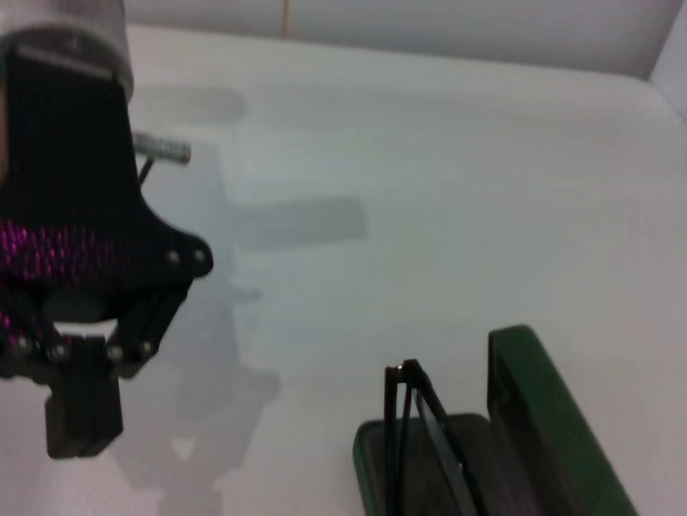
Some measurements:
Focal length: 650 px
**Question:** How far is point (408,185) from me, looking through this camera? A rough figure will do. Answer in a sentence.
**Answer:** The camera's distance to point (408,185) comes out to 471 mm.

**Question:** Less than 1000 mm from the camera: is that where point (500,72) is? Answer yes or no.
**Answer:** yes

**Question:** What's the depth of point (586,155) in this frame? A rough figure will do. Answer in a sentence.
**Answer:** Point (586,155) appears at a camera distance of 545 mm.

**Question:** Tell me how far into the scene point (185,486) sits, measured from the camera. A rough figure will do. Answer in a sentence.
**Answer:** The distance from the camera to point (185,486) is 280 mm.

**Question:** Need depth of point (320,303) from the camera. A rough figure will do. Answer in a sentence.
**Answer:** Looking through the camera, point (320,303) is about 370 mm away.

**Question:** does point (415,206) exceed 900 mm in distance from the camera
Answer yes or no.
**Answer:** no

